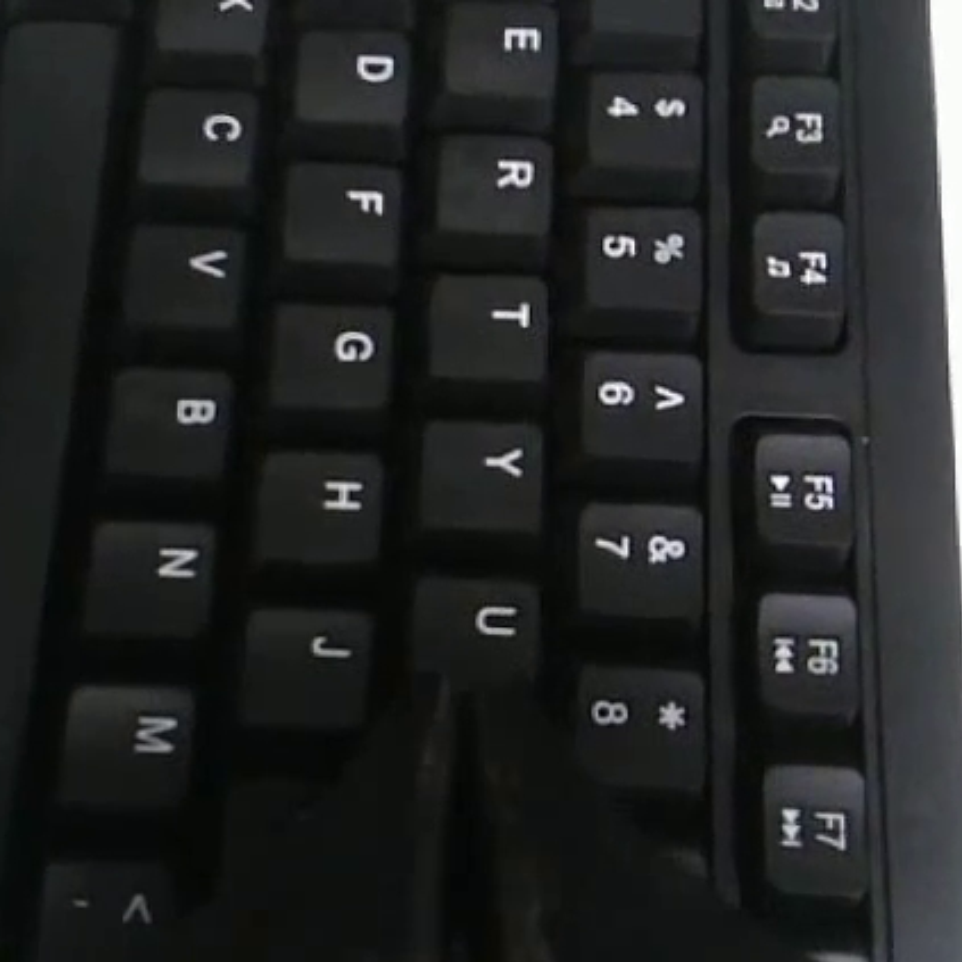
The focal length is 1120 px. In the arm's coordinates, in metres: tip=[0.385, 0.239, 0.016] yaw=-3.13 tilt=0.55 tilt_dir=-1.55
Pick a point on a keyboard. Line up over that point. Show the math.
Keyboard: at (292, 358)
Spot straight below the gripper: (463, 812)
Offset right in the image ≈ -0.021 m
Offset up in the image ≈ 0.052 m
Image right, in the arm's axes = (cos(yaw), sin(yaw)) = (cos(-3.13), sin(-3.13)) = (-1.000, -0.012)
Image up, in the arm's axes = (-sin(yaw), cos(yaw)) = (0.012, -1.000)
Move = offset right × image right + offset up × image up = -0.021 × (-1.000, -0.012) + 0.052 × (0.012, -1.000) = (0.022, -0.052) m
Goal = tip + move = (0.385, 0.239) + (0.022, -0.052) = (0.407, 0.187) m
Length of the move = √(0.022² + (-0.052)²) = 0.056 m
Lined up to begin with (within 0.02 m)? 0.056 ≥ 0.02, so no
